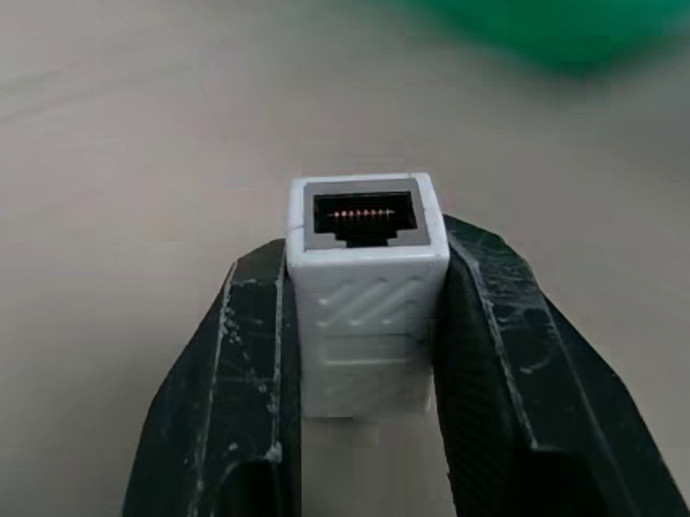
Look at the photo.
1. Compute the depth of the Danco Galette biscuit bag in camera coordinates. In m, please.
Not found.
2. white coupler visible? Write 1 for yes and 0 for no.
1
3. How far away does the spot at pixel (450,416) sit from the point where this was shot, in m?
0.077
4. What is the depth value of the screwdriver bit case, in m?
Not in this picture.
